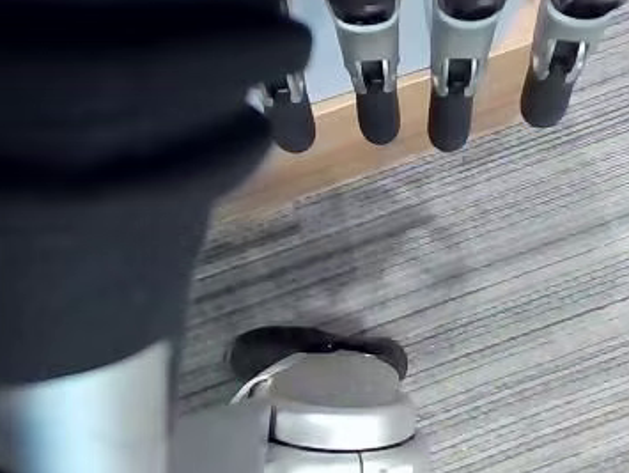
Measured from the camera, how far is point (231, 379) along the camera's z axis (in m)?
0.587

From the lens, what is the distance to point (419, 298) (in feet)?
1.841

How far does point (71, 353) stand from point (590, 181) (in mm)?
566

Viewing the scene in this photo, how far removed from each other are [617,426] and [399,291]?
24.6 cm

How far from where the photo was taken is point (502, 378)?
542mm

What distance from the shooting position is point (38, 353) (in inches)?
2.99

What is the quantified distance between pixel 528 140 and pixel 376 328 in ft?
0.826

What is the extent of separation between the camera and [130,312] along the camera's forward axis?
3.05 inches

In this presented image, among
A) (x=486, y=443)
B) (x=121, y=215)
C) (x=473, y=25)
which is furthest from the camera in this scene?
(x=486, y=443)

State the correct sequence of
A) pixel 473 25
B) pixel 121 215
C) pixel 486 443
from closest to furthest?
1. pixel 121 215
2. pixel 473 25
3. pixel 486 443

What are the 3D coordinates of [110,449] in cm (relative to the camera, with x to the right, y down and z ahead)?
(-3.0, 3.2, 9.0)

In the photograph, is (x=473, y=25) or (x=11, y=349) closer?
(x=11, y=349)

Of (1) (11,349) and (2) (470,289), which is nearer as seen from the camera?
(1) (11,349)

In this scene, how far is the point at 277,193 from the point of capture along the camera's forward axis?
0.584 metres

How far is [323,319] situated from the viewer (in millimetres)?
576

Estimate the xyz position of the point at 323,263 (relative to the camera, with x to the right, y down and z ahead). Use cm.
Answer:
(1.0, 2.8, 57.9)

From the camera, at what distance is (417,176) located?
1.873 feet

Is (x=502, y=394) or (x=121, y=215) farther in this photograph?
(x=502, y=394)

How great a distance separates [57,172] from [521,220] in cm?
54.7

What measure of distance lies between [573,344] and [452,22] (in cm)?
48.0

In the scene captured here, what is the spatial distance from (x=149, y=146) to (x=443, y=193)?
52.8 centimetres

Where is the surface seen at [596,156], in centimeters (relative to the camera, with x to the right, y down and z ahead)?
(29.0, -8.2, 54.5)

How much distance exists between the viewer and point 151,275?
7.5 cm
